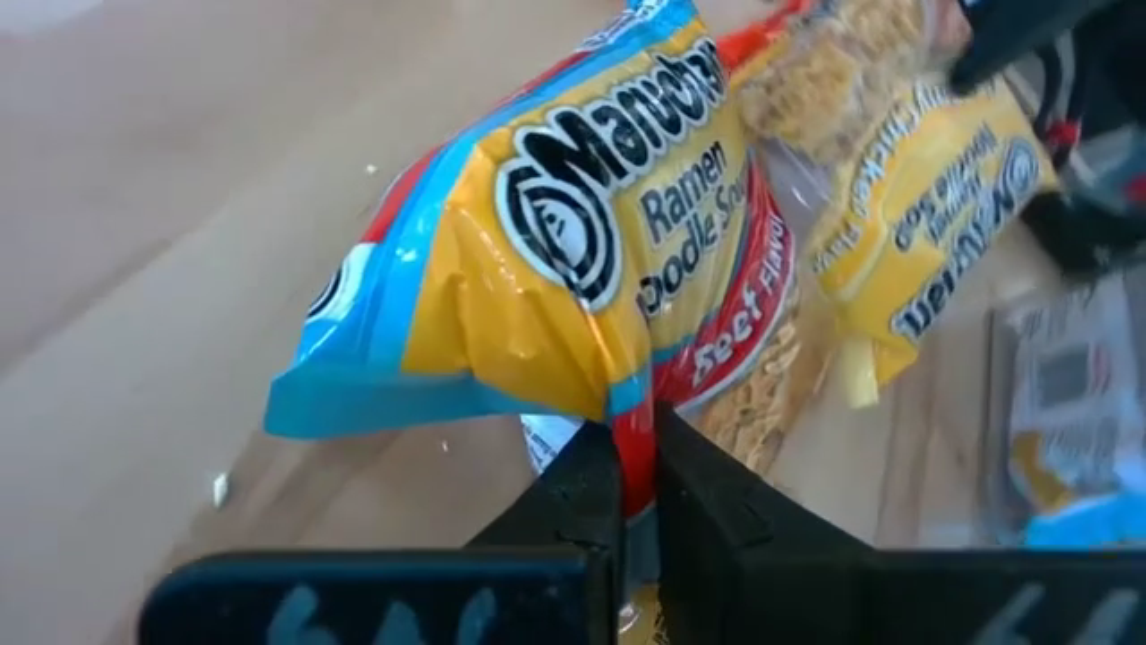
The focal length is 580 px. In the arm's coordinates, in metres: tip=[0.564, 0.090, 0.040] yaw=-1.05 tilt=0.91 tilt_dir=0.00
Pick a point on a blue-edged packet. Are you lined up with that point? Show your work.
Blue-edged packet: pixel (539, 235)
Where the gripper would land if it went straight down: (537, 459)
Error right in the picture ~ -0.034 m
Error up in the picture ~ 0.016 m
Picture right, in the arm's axes = (cos(yaw), sin(yaw)) = (cos(-1.05), sin(-1.05)) = (0.498, -0.867)
Picture up, in the arm's axes = (-sin(yaw), cos(yaw)) = (0.867, 0.498)
Move = error right * picture right + error up * picture up = -0.034 * (0.498, -0.867) + 0.016 * (0.867, 0.498) = (-0.003, 0.037) m
New position = tip + move = (0.564, 0.090) + (-0.003, 0.037) = (0.561, 0.127) m
Length of the move = sqrt((-0.003)**2 + 0.037**2) = 0.037 m
Lined up (within 0.02 m)? 0.037 >= 0.02, so no
